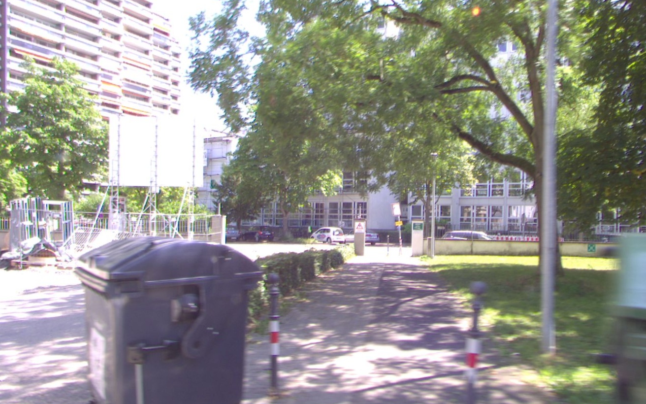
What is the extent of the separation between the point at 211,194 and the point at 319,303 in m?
56.2

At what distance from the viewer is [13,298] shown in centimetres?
1089

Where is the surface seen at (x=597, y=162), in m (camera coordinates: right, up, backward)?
(8.07, 1.11, -13.71)

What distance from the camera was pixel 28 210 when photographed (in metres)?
19.7

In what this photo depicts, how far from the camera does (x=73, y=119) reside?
1196 inches

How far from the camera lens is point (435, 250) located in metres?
24.5

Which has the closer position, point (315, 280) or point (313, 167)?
point (315, 280)

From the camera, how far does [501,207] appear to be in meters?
54.8

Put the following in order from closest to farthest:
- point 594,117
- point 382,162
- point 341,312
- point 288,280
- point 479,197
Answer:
1. point 341,312
2. point 288,280
3. point 594,117
4. point 382,162
5. point 479,197

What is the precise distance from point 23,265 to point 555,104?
18.1 meters

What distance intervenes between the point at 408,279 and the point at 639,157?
7.87 metres

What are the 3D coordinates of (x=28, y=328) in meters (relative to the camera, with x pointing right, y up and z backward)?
(-4.45, -1.86, -7.66)

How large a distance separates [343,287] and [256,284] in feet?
24.1

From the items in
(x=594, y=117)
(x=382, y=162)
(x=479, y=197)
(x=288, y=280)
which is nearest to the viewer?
(x=288, y=280)

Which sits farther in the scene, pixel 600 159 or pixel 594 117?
pixel 594 117

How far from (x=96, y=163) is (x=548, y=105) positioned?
3183cm

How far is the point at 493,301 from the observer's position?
28.2ft

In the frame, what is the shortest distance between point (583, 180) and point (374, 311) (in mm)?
12035

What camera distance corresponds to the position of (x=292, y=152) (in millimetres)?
13111

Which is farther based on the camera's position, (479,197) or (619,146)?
(479,197)

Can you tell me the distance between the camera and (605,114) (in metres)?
15.8

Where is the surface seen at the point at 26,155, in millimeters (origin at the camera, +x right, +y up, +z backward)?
(-17577, 2620, -30648)

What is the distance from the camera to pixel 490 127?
14.6m
